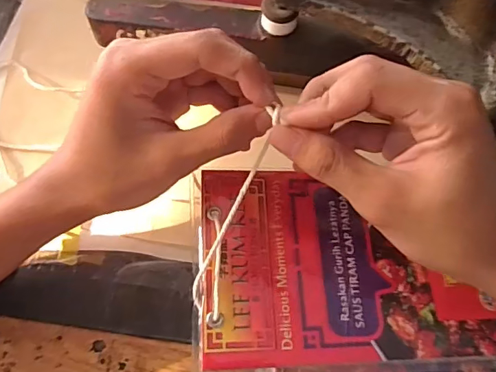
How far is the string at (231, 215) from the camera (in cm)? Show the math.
Edge pixels: (268, 107), (208, 323)
Real span: about 11.1 cm
Span in pixels = sqrt((268 - 208)^2 + (323 - 107)^2) = 224 px
Focal length: about 460 px
Distance = focal length * real span / span in pixels = 460 * 11.1 / 224 = 22.8 cm
